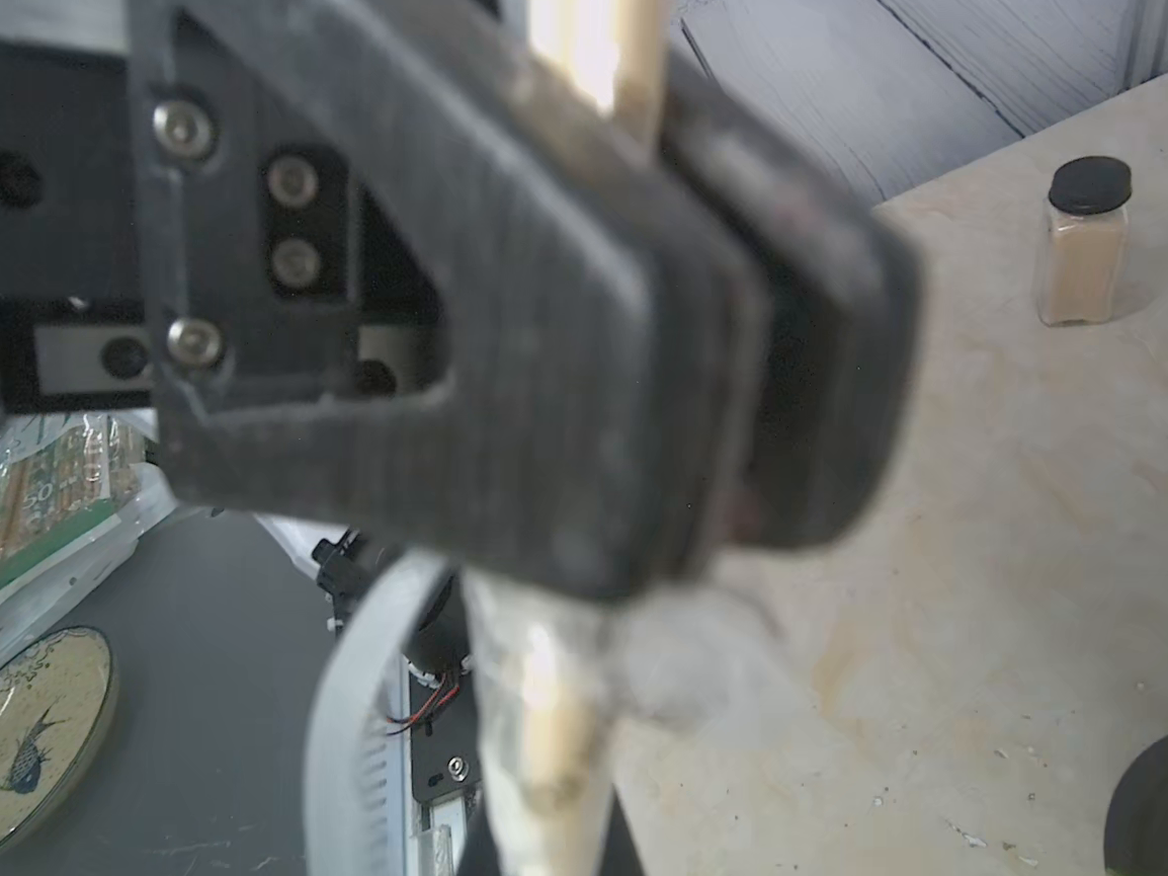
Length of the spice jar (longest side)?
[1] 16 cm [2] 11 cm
2
